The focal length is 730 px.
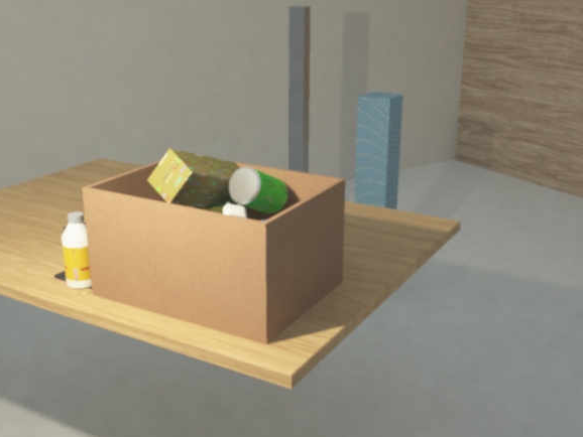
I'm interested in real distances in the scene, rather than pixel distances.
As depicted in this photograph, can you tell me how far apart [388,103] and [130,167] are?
102.5cm

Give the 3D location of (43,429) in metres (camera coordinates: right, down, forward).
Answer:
(-0.739, 0.630, 2.186)

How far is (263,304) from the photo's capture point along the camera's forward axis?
4.048 ft

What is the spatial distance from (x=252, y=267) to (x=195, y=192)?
0.23 metres

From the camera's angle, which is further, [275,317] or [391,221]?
[391,221]

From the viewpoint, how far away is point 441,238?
1744 mm

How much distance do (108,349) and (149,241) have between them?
1439 millimetres

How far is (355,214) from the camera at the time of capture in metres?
1.90

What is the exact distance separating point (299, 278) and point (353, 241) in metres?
0.42

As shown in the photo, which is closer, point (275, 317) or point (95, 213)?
point (275, 317)

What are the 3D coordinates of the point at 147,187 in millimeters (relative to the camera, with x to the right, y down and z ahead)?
(-298, -64, 1522)

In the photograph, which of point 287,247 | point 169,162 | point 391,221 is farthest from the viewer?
point 391,221

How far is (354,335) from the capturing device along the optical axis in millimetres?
2741

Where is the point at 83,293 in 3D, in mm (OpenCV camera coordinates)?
(-410, 148, 1442)

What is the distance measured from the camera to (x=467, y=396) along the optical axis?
7.759 ft

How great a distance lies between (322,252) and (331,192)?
11.4cm

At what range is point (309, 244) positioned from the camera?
4.387ft

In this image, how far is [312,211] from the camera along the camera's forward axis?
1.33 metres

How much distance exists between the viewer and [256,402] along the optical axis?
232.7cm

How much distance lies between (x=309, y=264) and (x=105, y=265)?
0.39 m

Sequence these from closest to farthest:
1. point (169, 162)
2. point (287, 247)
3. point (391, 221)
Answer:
1. point (287, 247)
2. point (169, 162)
3. point (391, 221)

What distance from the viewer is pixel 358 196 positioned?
2.96 m
